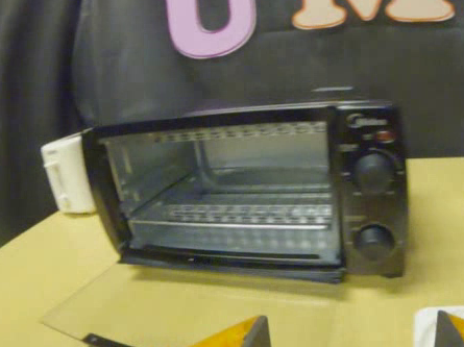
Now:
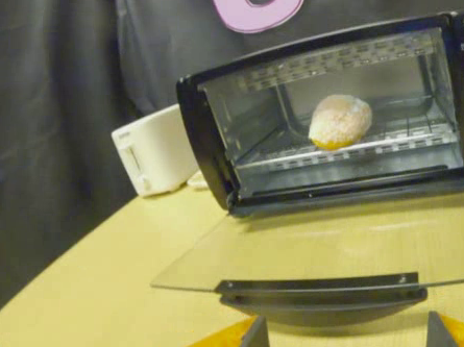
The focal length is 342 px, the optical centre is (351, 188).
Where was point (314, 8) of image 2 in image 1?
[260, 43]
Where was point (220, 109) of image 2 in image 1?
[120, 163]
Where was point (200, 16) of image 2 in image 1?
[154, 32]
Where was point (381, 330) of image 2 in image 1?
out of view
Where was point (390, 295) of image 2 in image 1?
out of view
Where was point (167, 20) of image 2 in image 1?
[122, 31]
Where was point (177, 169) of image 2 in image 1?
hidden
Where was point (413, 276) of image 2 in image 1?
out of view
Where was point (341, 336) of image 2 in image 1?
out of view
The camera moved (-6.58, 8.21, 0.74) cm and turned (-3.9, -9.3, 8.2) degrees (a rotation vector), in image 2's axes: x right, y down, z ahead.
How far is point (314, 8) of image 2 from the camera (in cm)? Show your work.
In image 1: (260, 43)
Lens distortion: too large to triangulate
Depth: about 69.9 cm
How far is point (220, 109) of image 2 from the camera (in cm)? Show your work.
In image 1: (120, 163)
Lens distortion: too large to triangulate
Depth: about 36.2 cm
